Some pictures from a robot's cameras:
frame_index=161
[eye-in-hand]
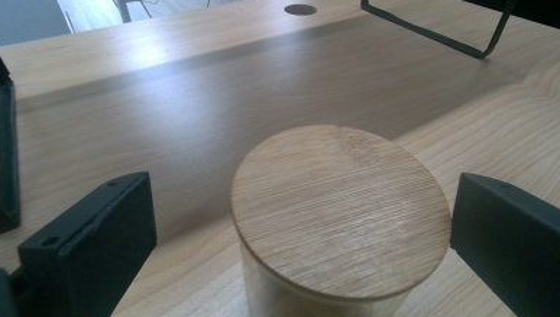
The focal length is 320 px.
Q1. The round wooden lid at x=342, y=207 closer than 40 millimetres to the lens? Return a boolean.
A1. false

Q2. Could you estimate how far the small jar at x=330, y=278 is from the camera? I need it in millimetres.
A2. About 78 millimetres from the camera.

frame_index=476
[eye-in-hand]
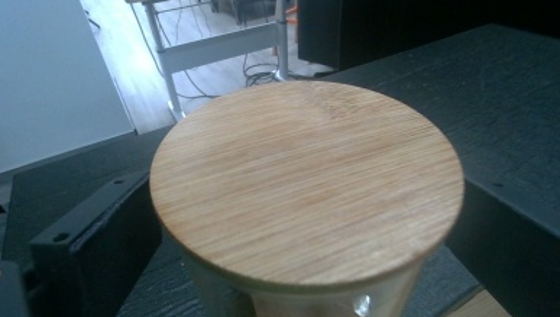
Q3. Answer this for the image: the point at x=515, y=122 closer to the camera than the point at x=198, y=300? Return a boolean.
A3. false

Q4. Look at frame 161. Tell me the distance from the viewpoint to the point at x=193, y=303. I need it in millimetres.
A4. Looks like 157 millimetres.

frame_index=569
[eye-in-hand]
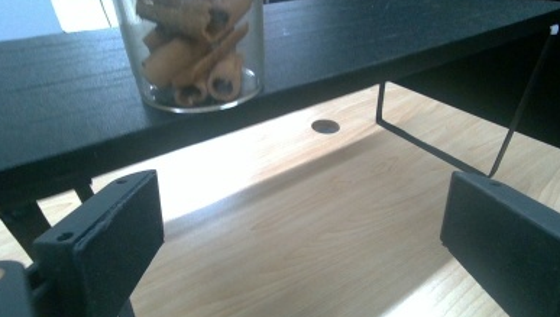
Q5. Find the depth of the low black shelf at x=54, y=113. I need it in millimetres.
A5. Approximately 141 millimetres.

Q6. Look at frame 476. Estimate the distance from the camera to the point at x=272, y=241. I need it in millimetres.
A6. Around 56 millimetres.

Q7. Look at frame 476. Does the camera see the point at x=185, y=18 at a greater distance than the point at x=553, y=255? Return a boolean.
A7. true

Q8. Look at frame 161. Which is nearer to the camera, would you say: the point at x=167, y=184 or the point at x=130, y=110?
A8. The point at x=167, y=184 is closer to the camera.

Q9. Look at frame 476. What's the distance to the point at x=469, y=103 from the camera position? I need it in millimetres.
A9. 245 millimetres, roughly.

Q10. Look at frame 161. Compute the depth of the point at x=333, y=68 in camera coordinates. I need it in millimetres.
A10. The camera is 338 millimetres from the point at x=333, y=68.

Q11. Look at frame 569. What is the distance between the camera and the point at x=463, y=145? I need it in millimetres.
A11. Approximately 504 millimetres.

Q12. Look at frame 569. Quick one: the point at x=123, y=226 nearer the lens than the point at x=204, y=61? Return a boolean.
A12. true

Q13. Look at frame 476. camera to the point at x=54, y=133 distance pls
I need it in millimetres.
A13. Looks like 1422 millimetres.

